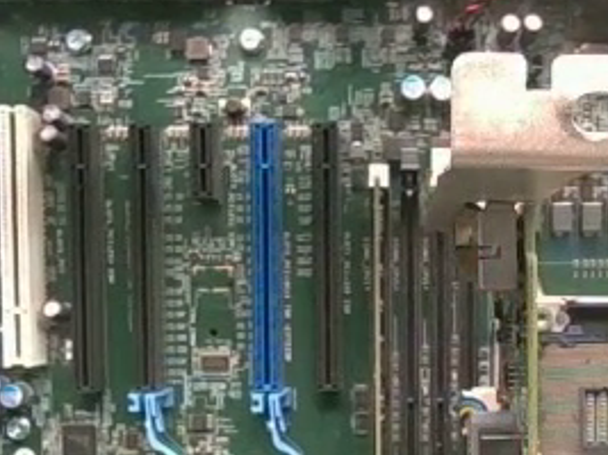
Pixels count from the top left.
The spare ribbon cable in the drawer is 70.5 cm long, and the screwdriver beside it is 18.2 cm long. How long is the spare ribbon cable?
The spare ribbon cable is 70.5 cm long.
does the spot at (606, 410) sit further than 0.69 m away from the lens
No.
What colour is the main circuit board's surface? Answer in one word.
Green
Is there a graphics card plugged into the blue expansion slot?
No, there isn't.
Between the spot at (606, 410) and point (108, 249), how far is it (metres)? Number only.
0.181
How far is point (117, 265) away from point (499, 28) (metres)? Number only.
0.154
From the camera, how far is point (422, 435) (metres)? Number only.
0.300
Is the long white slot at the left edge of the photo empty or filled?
The long white slot is empty.
